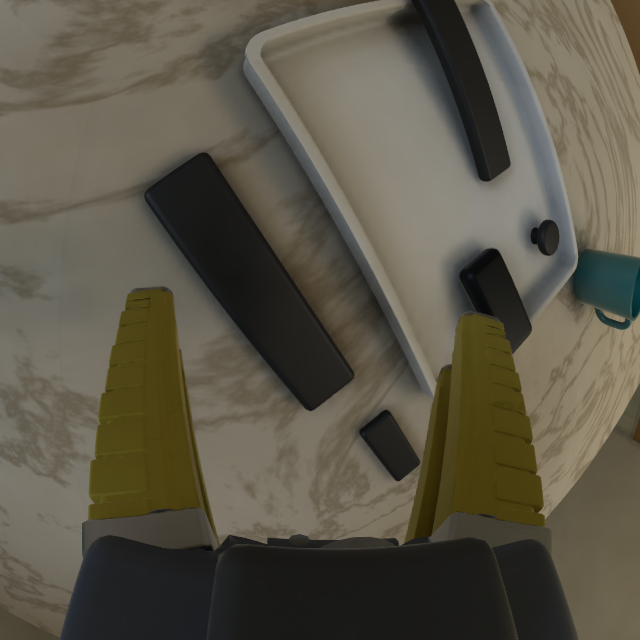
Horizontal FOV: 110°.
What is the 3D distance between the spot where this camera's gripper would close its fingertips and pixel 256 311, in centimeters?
6.0

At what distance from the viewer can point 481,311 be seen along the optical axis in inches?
9.63

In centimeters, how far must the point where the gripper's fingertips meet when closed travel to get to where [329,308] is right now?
8.2

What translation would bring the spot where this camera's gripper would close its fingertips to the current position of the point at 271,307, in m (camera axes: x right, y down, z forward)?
(-0.027, -0.016, 0.050)

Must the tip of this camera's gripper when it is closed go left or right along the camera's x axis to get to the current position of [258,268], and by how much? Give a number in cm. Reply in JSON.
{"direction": "left", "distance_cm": 3.3}

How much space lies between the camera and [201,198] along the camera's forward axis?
0.164 meters

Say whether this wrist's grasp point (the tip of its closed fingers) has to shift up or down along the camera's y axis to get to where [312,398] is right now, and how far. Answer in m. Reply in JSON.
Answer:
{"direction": "down", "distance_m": 0.045}

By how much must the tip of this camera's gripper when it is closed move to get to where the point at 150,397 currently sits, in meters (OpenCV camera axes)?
(-0.042, 0.011, -0.071)

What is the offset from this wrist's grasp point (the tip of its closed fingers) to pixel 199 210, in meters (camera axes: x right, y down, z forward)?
(-0.063, -0.068, 0.019)

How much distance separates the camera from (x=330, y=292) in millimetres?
223

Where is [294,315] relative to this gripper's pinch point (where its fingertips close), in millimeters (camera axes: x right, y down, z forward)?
(-14, -12, 56)

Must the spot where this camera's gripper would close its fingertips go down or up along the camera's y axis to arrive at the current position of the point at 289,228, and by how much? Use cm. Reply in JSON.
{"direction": "up", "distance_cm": 6.6}

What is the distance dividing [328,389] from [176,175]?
16.6cm

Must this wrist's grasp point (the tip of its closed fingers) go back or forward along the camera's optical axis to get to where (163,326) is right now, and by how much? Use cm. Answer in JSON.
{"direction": "back", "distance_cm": 4.1}

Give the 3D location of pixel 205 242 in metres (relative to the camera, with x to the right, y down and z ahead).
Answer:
(-0.063, -0.042, 0.172)

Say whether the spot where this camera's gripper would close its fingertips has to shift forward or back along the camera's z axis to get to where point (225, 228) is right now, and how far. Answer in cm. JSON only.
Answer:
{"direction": "forward", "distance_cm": 2.7}

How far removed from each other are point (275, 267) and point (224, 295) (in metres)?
0.034

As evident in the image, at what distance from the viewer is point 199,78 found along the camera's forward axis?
15.3cm

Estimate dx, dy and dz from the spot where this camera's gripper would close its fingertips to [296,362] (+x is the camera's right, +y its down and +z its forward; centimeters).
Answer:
(-1.3, 1.8, 6.6)

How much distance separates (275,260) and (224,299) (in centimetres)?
3.7
